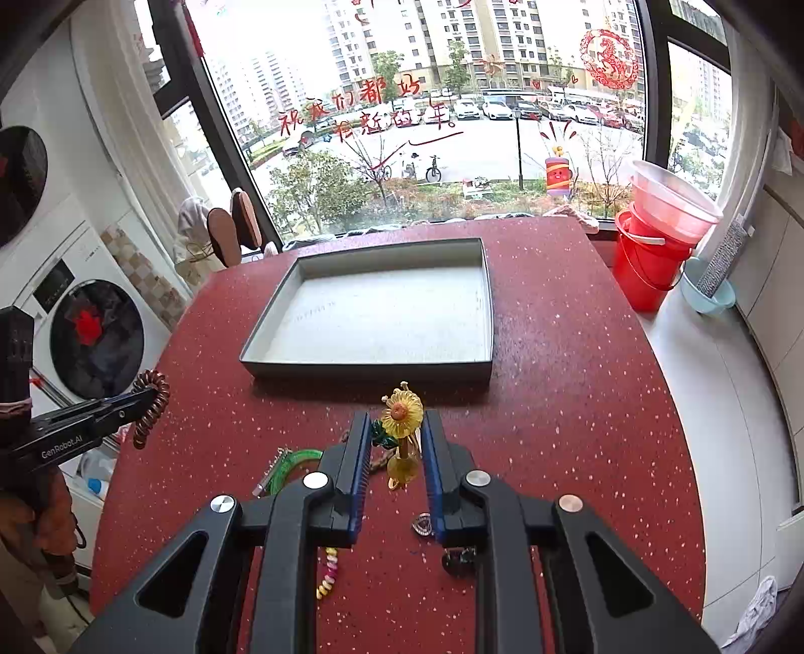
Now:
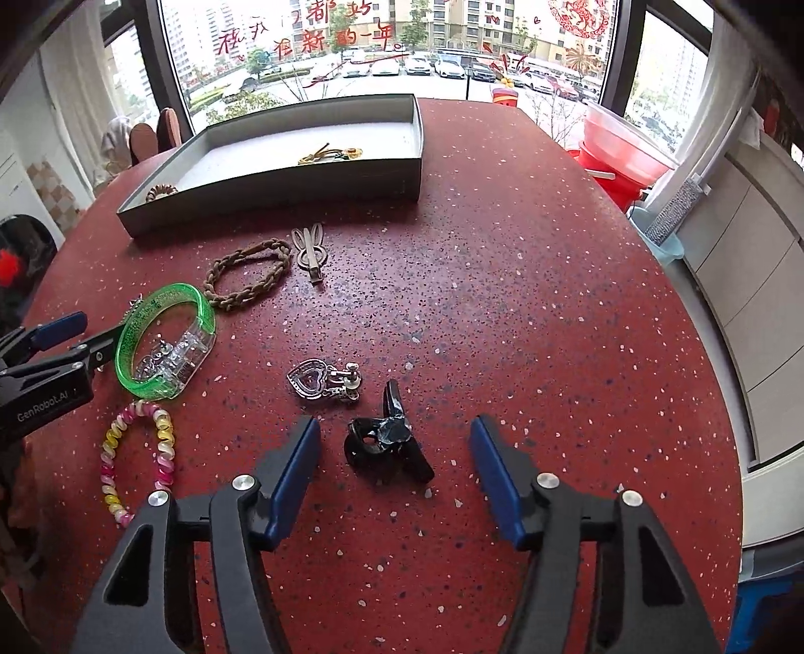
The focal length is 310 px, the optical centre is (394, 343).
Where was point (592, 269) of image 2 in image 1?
[607, 432]
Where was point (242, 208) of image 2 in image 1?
[355, 380]
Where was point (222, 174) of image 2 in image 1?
[324, 325]
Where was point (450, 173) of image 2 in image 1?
[512, 343]
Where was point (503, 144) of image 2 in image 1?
[557, 288]
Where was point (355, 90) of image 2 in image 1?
[411, 144]
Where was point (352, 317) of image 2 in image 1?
hidden
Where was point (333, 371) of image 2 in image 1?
hidden
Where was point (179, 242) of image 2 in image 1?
[304, 399]
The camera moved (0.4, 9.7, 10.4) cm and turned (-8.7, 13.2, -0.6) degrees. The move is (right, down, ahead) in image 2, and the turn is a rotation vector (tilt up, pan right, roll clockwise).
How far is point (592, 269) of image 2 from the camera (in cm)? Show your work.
Match in image 1: (607, 432)
Lens distortion: too large to triangulate
Depth by eye ≈ 17.6 cm
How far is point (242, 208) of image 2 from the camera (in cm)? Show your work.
Match in image 1: (355, 380)
Lens distortion: too large to triangulate
Depth by eye ≈ 20.6 cm
